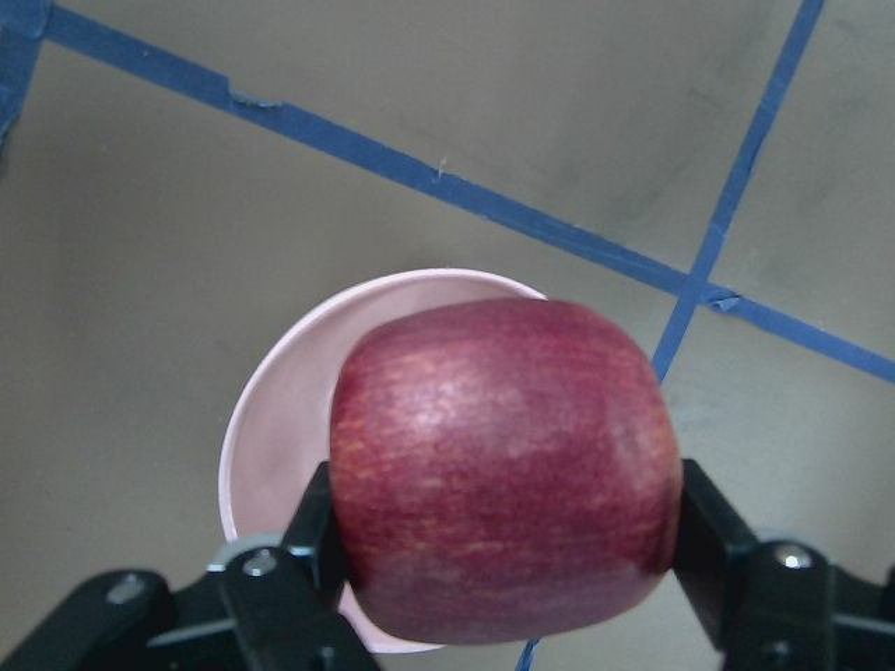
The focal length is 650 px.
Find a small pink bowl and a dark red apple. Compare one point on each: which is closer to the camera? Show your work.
Small pink bowl: at (277, 432), depth ≈ 20.8 cm
Dark red apple: at (505, 467), depth ≈ 12.2 cm
Comparison: 12.2 < 20.8
Closer to the camera: dark red apple
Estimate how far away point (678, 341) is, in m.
0.273
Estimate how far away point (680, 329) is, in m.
0.272
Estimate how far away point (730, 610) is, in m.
0.115
